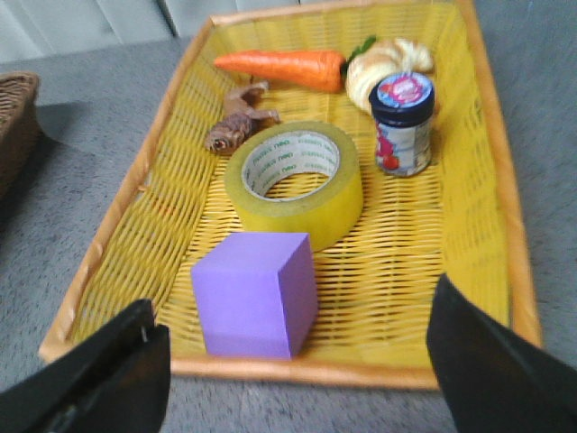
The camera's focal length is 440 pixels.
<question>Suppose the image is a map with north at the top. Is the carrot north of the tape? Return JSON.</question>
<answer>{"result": "yes"}</answer>
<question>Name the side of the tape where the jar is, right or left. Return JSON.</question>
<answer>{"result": "right"}</answer>
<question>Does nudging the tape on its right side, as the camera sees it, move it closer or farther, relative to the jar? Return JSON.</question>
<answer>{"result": "farther"}</answer>
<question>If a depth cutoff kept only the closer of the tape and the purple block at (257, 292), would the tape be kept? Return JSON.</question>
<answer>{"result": "no"}</answer>
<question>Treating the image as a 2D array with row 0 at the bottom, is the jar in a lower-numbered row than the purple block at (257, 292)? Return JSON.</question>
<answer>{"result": "no"}</answer>
